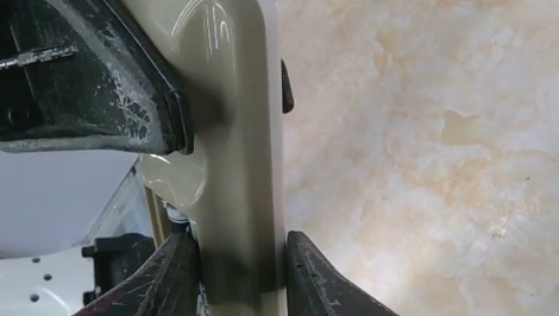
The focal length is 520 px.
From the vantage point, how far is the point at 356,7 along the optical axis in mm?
536

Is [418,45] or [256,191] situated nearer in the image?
[256,191]

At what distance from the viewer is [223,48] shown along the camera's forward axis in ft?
0.335

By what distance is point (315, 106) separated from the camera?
0.531m

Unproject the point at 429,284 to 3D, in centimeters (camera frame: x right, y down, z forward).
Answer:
(11.1, 9.4, 38.5)

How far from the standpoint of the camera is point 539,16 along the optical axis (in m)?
0.395

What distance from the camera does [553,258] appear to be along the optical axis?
33.3 centimetres

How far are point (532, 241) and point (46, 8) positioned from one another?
329 millimetres

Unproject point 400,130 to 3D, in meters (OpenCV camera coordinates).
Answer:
(0.103, -0.024, 0.449)

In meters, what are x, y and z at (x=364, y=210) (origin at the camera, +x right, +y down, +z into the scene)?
(0.073, 0.046, 0.447)

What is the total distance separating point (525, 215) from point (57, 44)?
0.326m

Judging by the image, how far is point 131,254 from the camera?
436 millimetres

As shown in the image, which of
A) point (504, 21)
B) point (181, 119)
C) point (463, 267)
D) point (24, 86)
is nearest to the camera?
point (181, 119)

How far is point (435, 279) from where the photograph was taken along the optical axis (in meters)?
0.383

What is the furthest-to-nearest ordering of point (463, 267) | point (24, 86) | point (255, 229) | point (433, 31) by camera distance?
point (433, 31)
point (463, 267)
point (24, 86)
point (255, 229)

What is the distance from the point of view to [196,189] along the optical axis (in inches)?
4.85

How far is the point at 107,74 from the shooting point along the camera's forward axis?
0.109 m

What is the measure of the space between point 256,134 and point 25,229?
0.721 meters

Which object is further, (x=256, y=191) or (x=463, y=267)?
(x=463, y=267)

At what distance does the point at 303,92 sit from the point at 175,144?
0.457 meters

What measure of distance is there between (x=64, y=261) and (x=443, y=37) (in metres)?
0.373
